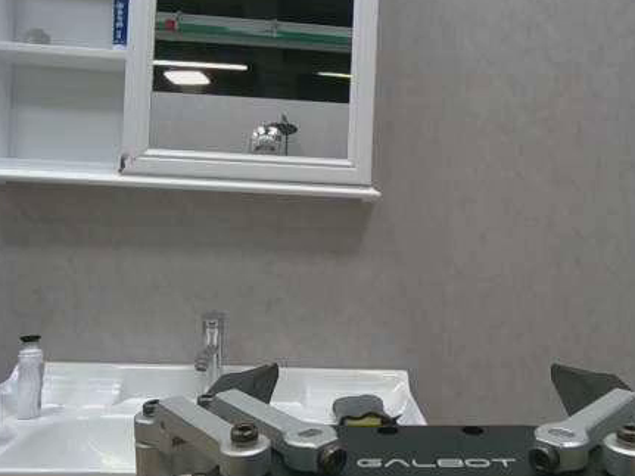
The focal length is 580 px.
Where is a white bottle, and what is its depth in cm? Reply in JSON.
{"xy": [30, 357], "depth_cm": 103.0}
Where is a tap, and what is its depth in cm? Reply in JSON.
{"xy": [209, 360], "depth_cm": 112.2}
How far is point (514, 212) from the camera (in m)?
1.302
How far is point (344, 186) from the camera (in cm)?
115.2
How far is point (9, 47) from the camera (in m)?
1.089
